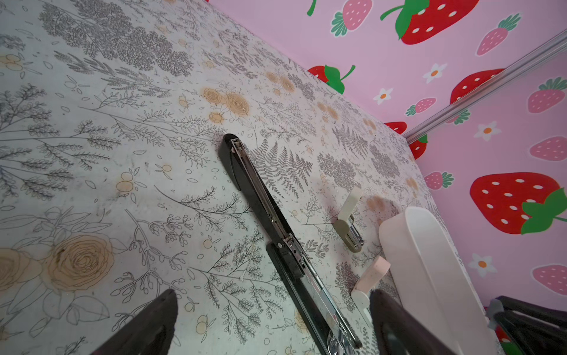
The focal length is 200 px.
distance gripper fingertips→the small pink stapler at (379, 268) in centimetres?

20.8cm

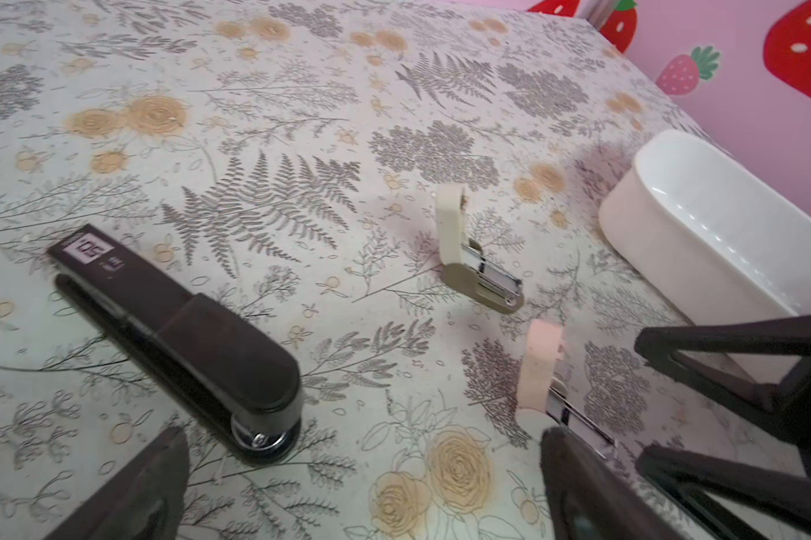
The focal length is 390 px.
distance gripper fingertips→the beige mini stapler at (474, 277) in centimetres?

19.7cm

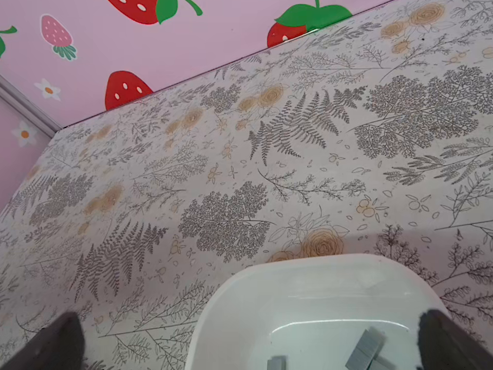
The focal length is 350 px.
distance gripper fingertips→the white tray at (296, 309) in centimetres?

18.7cm

